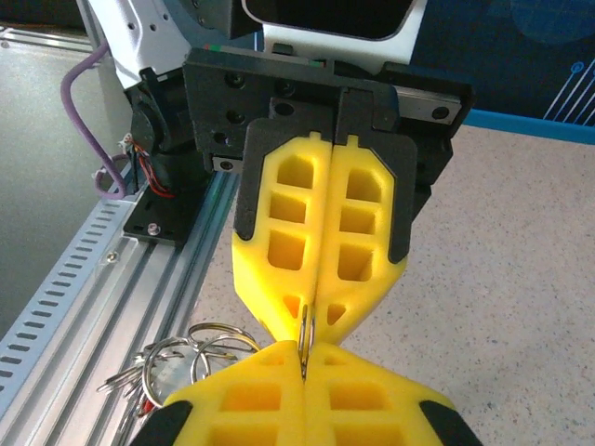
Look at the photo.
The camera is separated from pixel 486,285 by 39.9 cm.
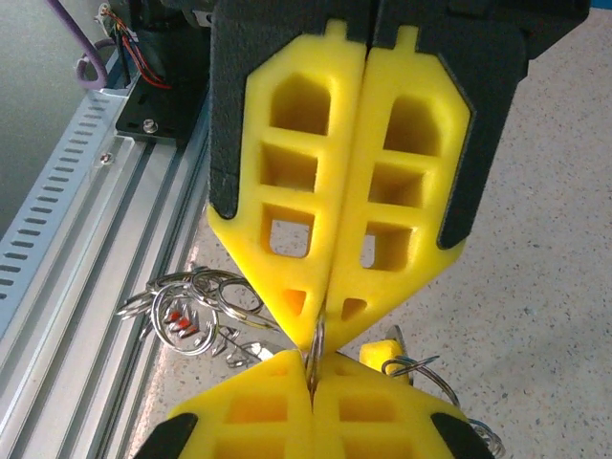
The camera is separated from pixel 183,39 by 33.4 cm.
